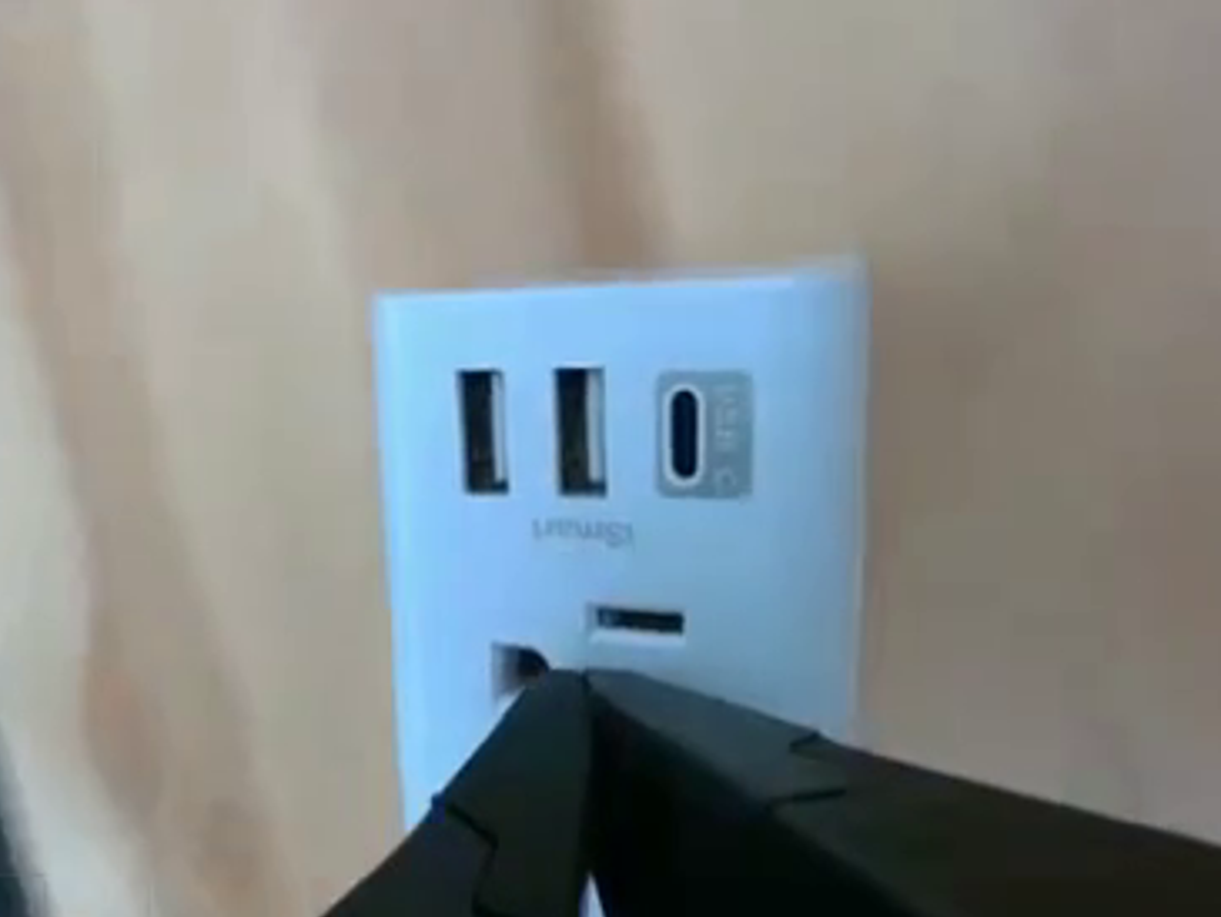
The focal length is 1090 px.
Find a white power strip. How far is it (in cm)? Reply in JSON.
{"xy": [623, 550], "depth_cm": 10.2}
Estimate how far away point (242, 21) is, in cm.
13.4
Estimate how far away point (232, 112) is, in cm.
13.6
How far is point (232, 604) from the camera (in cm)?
14.7
